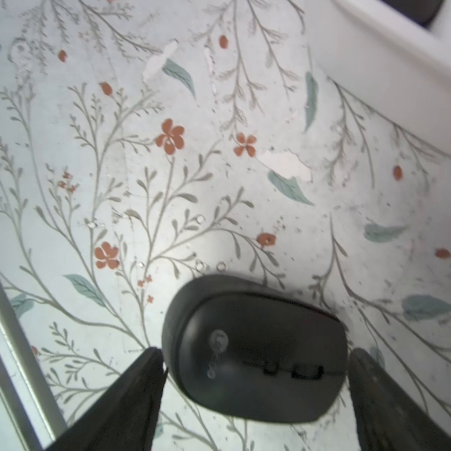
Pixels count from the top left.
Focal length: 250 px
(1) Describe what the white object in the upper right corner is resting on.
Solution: The white object is resting on the floral-patterned surface.
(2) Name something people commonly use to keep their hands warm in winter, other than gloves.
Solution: Mittens
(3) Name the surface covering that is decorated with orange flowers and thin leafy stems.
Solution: A floral-patterned covering
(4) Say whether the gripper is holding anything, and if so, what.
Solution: The gripper doesn't appear to be holding anything; a dark rounded object sits between its open fingers.
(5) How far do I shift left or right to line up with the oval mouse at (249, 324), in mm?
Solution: 3 left
